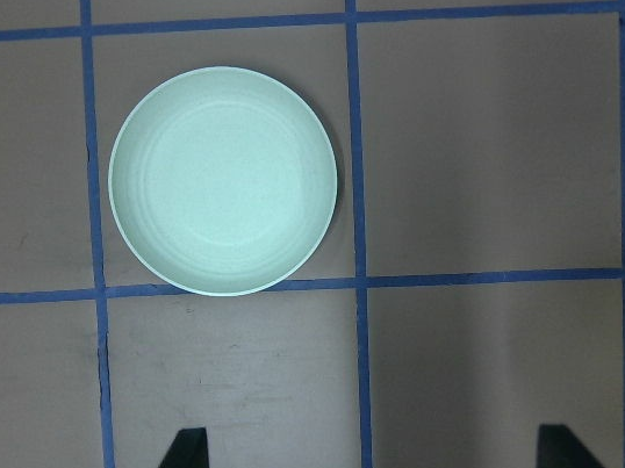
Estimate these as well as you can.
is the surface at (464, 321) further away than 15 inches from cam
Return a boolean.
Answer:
True
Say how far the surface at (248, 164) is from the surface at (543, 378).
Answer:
13.2 inches
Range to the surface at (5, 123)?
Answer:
20.0 inches
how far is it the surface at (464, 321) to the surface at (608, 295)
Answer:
5.2 inches
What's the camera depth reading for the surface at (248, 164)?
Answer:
19.4 inches
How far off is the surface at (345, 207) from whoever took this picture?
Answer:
19.4 inches
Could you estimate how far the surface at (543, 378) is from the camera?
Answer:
19.1 inches
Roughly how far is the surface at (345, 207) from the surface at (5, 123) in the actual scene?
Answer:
12.8 inches
